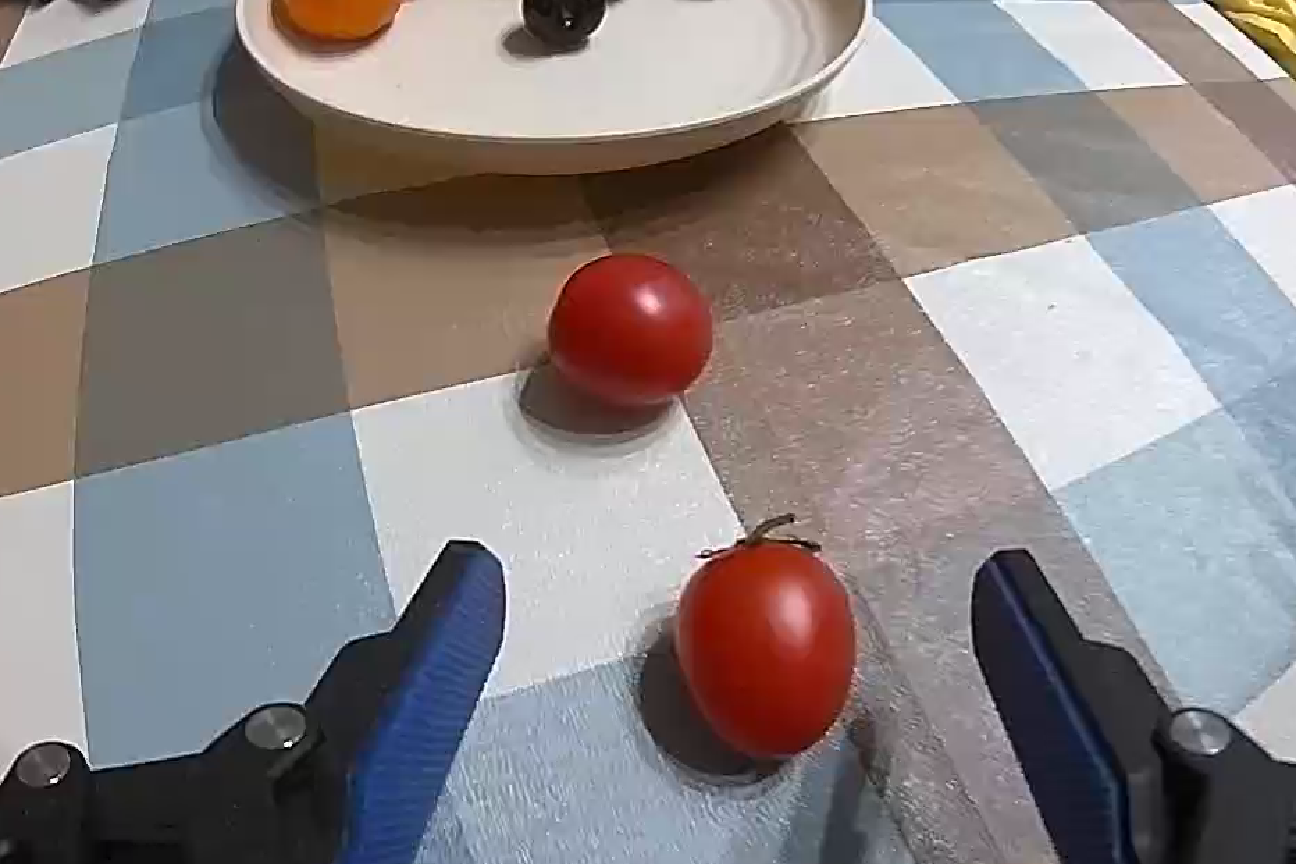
Please tell me the depth of the red tomato at <629, 330> as seen from the camera.
A. 6 inches B. 13 inches
A. 6 inches
check: width of the red tomato at <629, 330> < 2 inches?
A. Yes B. No
A. Yes
The red tomato at <629, 330> to the cream plate at <683, 73>, how far?
A. 5 inches B. 10 inches
A. 5 inches
